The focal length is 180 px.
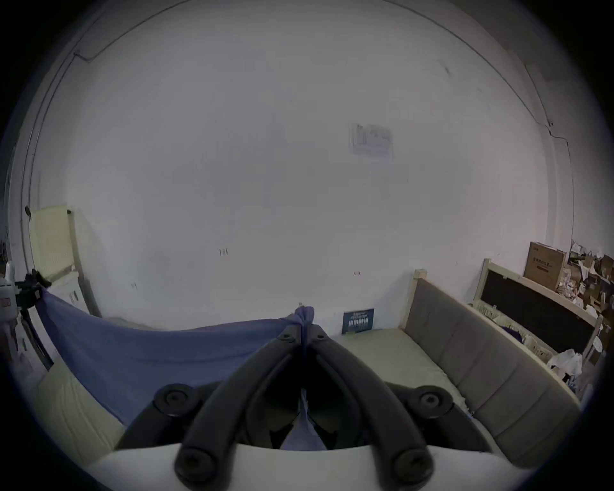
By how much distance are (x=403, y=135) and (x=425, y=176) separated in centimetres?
23.8

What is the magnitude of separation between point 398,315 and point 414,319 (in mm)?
164

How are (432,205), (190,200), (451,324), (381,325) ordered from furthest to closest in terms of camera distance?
1. (381,325)
2. (432,205)
3. (190,200)
4. (451,324)

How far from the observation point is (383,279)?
33.79 inches

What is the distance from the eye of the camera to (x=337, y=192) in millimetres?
736

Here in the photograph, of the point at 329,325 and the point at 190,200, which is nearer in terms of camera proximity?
the point at 190,200

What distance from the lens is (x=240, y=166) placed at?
0.66 meters

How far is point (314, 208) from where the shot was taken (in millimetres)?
740

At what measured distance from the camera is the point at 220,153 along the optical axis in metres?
0.64

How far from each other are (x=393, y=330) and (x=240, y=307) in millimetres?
809

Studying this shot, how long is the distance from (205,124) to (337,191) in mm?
656

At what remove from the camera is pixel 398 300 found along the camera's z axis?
90.1 cm

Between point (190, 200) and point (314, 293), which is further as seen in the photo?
point (314, 293)

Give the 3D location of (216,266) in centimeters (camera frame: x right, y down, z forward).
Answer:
(-40.3, 9.0, 74.3)

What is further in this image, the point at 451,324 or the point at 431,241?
the point at 431,241

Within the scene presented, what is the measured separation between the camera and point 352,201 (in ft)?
2.47

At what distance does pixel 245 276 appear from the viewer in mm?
770

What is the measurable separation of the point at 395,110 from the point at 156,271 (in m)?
1.44

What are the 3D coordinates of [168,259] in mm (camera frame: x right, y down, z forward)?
(-665, 66, 706)

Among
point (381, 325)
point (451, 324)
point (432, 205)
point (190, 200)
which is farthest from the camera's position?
point (381, 325)

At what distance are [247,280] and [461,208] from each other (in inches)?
49.66

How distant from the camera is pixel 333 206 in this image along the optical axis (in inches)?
29.44

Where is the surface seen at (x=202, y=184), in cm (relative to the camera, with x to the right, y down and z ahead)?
(-43.8, -25.8, 65.6)
